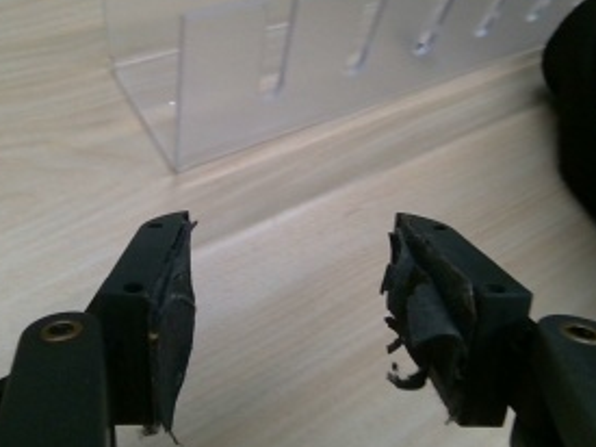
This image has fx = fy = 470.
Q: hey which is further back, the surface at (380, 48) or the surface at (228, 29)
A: the surface at (380, 48)
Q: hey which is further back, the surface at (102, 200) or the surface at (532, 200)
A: the surface at (532, 200)
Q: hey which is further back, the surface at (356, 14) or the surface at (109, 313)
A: the surface at (356, 14)
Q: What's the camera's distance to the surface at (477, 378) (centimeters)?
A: 8.1 cm
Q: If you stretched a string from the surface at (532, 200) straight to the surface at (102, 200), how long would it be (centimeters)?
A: 18.2 cm
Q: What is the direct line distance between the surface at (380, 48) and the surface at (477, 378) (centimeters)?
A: 14.1 cm
